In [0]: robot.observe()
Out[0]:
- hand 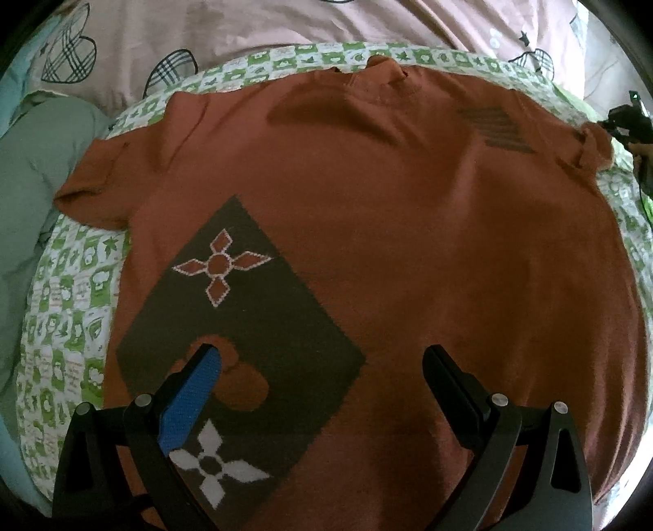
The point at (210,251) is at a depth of 17.1 cm.
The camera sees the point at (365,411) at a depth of 12.0 cm.
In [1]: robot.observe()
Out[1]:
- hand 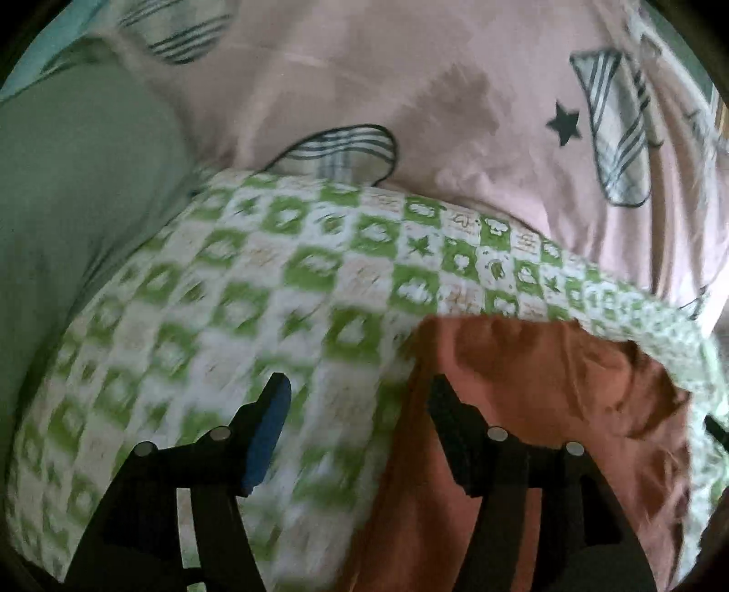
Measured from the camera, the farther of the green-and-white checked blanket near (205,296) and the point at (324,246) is the point at (324,246).
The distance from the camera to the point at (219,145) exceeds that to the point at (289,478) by 10.8 cm.
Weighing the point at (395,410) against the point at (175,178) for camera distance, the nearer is the point at (395,410).
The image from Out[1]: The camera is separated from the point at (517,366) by 19.2 cm.
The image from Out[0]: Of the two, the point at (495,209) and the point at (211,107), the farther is the point at (211,107).
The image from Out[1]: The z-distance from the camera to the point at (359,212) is 25.5 cm.
